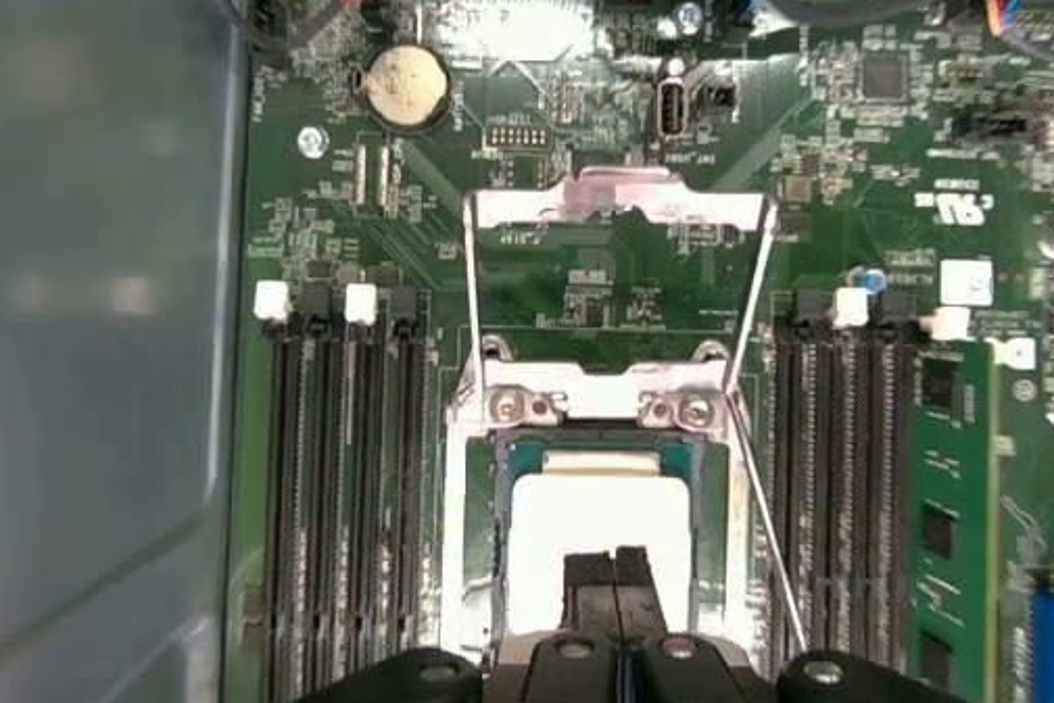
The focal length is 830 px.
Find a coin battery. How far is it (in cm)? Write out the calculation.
Position in the image: (401, 84)
Endpoints: (375, 54), (440, 119)
Size in the image = √((440 − 375)² + (119 − 54)²) = 92 px
Actual size ≈ 2.3 cm
Distance from the camera = focal length × actual size / size in the image = 830 × 2.3 / 92 = 20.7 cm
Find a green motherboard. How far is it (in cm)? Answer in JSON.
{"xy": [879, 163], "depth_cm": 21.4}
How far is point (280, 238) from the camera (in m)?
0.21
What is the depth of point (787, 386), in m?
0.21
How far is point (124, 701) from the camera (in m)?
0.16
